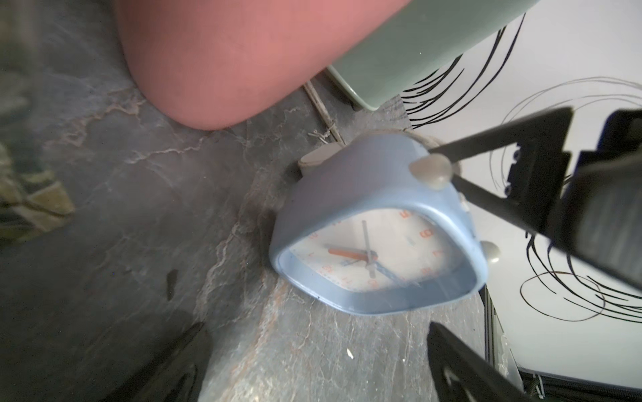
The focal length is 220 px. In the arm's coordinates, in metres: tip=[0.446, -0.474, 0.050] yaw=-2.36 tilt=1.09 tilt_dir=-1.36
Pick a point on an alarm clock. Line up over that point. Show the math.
Alarm clock: at (368, 207)
Going straight down, the gripper lands at: (268, 323)
Offset right in the picture ≈ -0.013 m (measured parallel to the ground, though from here the point appears right of the landing spot)
Offset up in the picture ≈ 0.040 m
Picture right, in the arm's axes = (cos(yaw), sin(yaw)) = (cos(-2.36), sin(-2.36)) = (-0.710, -0.704)
Picture up, in the arm's axes = (-sin(yaw), cos(yaw)) = (0.704, -0.710)
Move = offset right × picture right + offset up × picture up = -0.013 × (-0.710, -0.704) + 0.040 × (0.704, -0.710) = (0.037, -0.019) m
Goal = tip + move = (0.446, -0.474) + (0.037, -0.019) = (0.483, -0.493) m
Length of the move = √(0.037² + (-0.019)²) = 0.042 m
Lined up before moving (within 0.02 m)? 0.042 ≥ 0.02, so no
